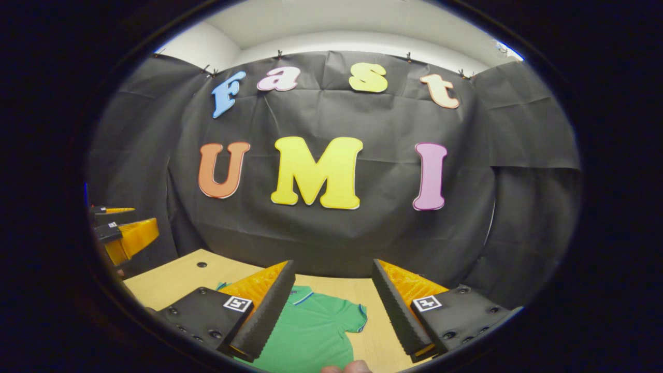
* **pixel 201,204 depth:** 24.6 in.
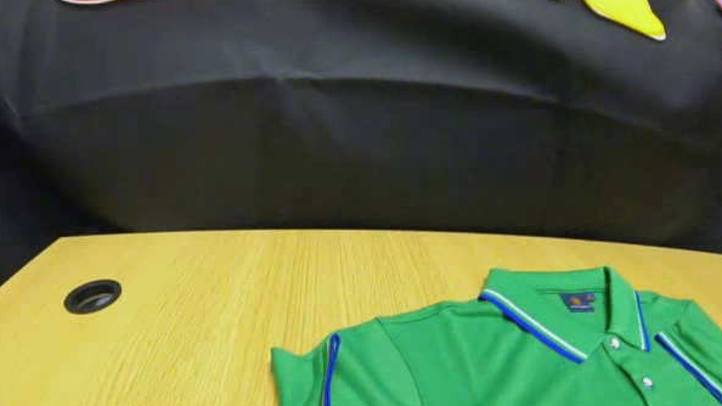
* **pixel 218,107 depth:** 13.9 in.
